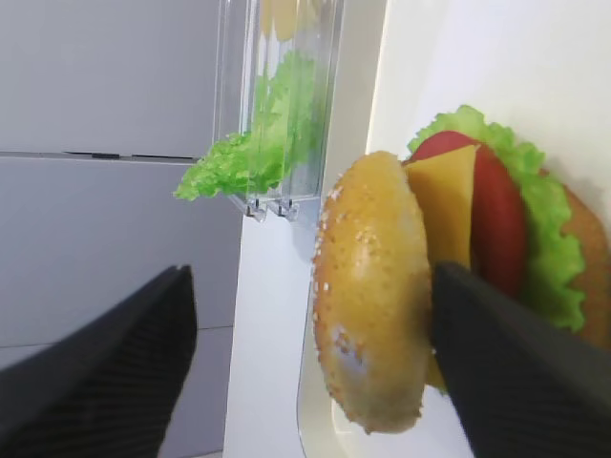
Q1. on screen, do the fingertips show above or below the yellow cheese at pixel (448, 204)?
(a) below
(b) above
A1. (a) below

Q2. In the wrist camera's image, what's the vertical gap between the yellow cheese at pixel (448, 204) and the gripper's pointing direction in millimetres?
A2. up 12 millimeters

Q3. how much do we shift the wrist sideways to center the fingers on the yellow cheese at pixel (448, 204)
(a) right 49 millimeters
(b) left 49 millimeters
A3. (a) right 49 millimeters

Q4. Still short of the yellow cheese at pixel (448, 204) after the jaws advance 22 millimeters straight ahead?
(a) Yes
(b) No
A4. (a) Yes

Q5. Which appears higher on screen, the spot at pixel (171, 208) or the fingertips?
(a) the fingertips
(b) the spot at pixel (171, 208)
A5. (b) the spot at pixel (171, 208)

